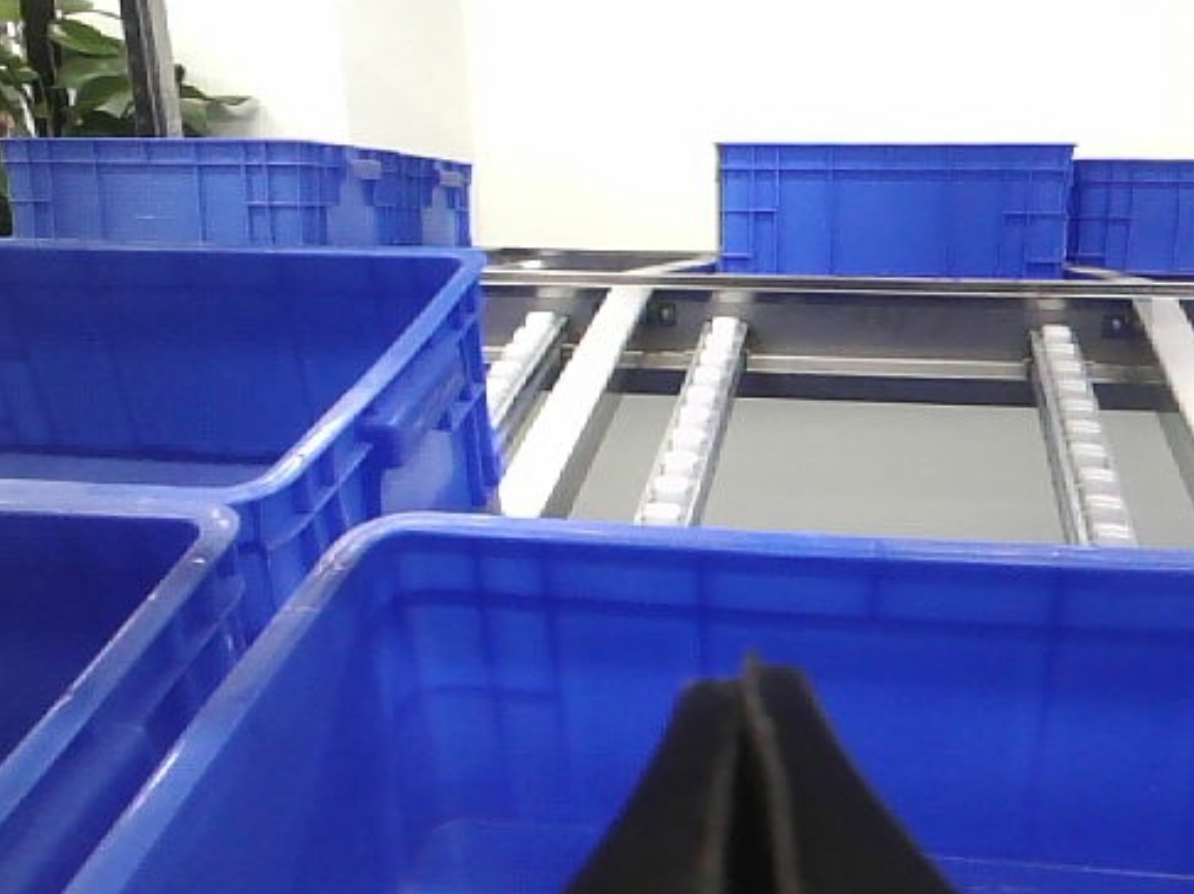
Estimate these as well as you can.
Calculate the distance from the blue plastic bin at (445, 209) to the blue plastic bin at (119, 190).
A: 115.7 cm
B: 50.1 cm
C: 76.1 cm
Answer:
B: 50.1 cm
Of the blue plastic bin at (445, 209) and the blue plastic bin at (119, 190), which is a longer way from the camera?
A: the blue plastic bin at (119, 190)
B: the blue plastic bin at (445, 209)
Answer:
B: the blue plastic bin at (445, 209)
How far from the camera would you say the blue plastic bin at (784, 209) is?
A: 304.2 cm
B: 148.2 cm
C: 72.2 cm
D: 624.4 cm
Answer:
B: 148.2 cm
